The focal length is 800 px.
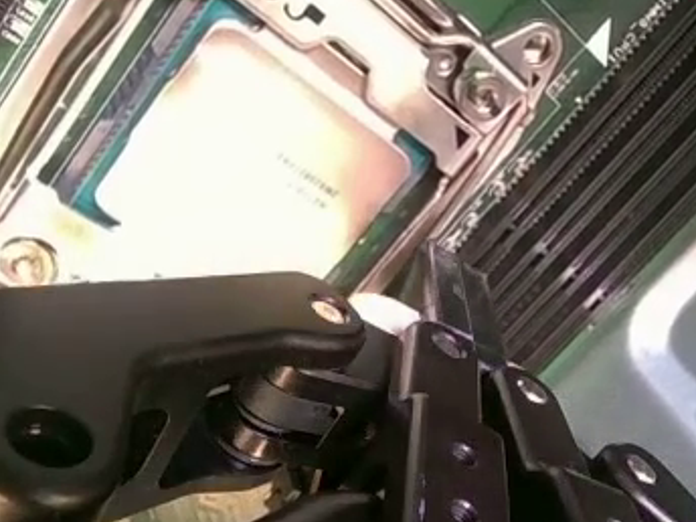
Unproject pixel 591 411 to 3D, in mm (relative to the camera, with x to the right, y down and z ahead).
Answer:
(56, 34, 177)

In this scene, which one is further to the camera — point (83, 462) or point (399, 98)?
point (399, 98)

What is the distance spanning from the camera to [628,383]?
0.570 feet

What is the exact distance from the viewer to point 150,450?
92 mm

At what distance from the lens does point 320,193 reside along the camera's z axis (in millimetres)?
141

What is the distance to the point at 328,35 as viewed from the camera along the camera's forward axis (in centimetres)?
12.8

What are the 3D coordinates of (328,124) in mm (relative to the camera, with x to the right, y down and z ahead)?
(-3, -22, 135)

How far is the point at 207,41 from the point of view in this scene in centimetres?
12.6

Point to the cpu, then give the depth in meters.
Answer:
[241, 144], 0.134 meters

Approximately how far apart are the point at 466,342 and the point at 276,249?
41 millimetres

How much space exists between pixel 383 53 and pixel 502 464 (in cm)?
7.0

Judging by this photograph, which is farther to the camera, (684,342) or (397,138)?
(684,342)

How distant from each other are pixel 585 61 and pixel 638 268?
2.04 inches

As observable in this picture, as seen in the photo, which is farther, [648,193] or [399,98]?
[648,193]

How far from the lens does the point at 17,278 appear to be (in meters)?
0.139

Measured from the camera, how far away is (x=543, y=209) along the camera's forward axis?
6.35 inches

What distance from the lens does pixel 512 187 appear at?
0.157m
